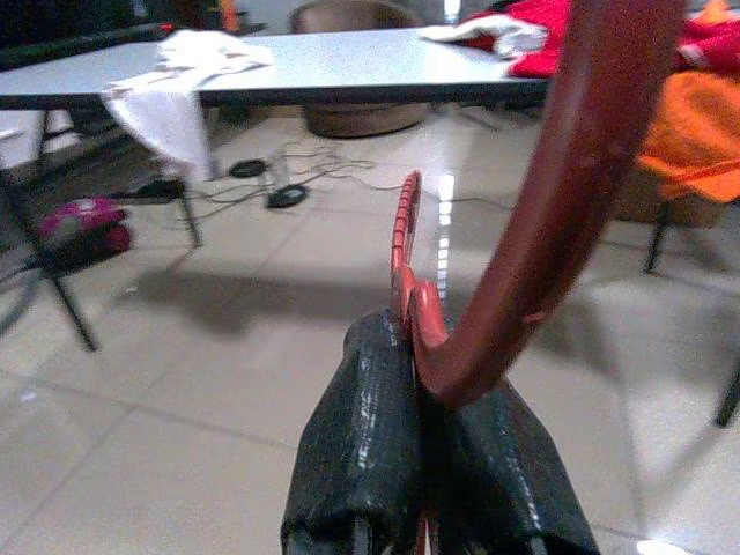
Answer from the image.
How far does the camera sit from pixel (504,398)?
0.07 m.
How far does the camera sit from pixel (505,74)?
0.70 m.
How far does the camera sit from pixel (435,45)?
0.89 m.
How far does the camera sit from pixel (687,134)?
0.57 m.
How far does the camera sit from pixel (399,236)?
0.12 m.
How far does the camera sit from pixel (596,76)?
0.04 m.
